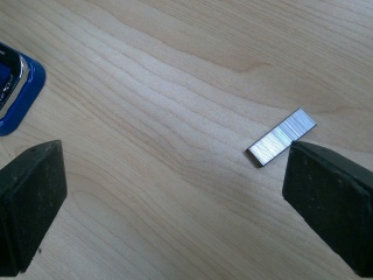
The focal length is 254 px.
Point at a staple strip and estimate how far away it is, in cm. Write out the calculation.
Location: (281, 137)
Edges: (255, 158), (308, 115)
Apparent size = sqrt((308 - 255)^2 + (158 - 115)^2) = 68 px
Real size: about 3.6 cm
Distance from the camera = focal length * real size / apparent size = 254 * 3.6 / 68 = 13.4 cm
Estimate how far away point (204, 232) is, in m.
0.137
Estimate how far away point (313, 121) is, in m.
0.133
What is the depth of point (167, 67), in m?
0.161
